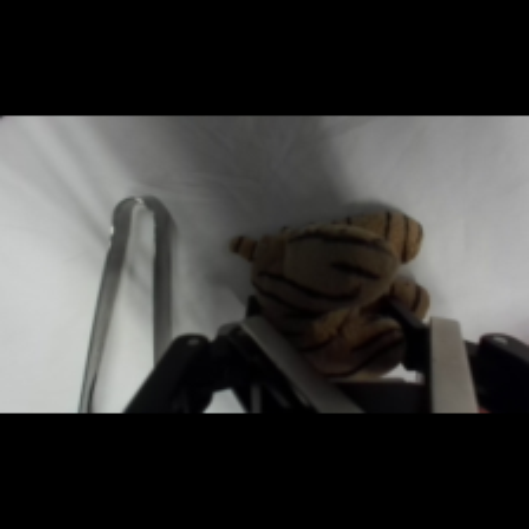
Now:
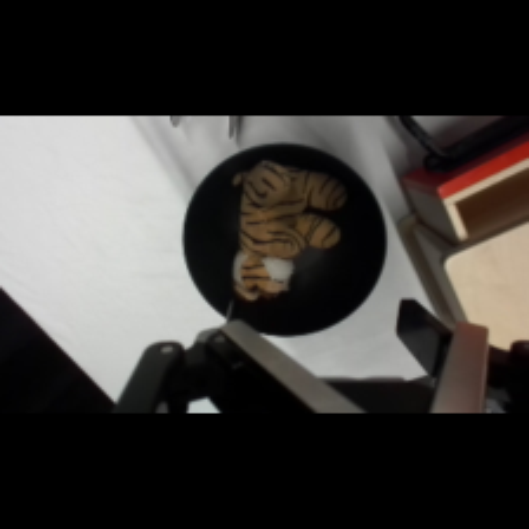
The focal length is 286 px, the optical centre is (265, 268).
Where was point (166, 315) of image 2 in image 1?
out of view
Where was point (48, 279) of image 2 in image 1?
out of view
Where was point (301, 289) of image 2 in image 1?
out of view
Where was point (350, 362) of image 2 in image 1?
out of view
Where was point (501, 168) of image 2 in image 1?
out of view
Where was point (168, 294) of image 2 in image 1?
out of view
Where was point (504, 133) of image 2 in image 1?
out of view
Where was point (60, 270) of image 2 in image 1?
out of view
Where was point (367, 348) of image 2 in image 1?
out of view
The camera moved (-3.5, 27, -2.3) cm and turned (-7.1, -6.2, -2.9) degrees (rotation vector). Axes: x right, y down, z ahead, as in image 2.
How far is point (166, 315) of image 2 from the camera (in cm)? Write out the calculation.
In image 1: out of view, so can't triangulate
Depth ≈ 36.1 cm
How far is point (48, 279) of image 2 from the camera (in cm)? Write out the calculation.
In image 1: out of view, so can't triangulate
Depth ≈ 35.6 cm
